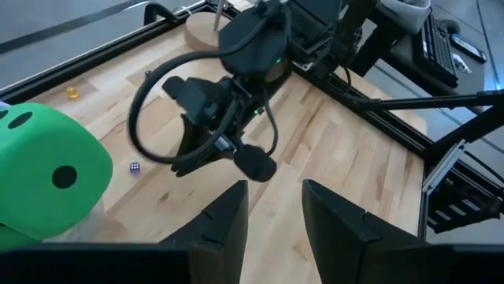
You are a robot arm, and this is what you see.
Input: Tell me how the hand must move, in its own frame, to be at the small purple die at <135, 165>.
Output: left by 19.9 cm / down by 11.3 cm / forward by 27.1 cm
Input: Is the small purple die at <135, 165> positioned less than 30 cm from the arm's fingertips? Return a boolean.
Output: false
